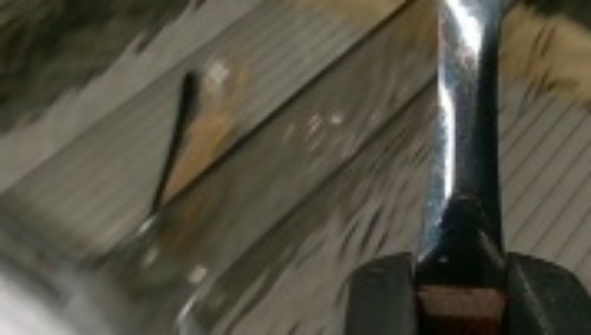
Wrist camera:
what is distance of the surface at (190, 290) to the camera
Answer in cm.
27.3
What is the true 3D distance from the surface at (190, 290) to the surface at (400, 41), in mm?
141
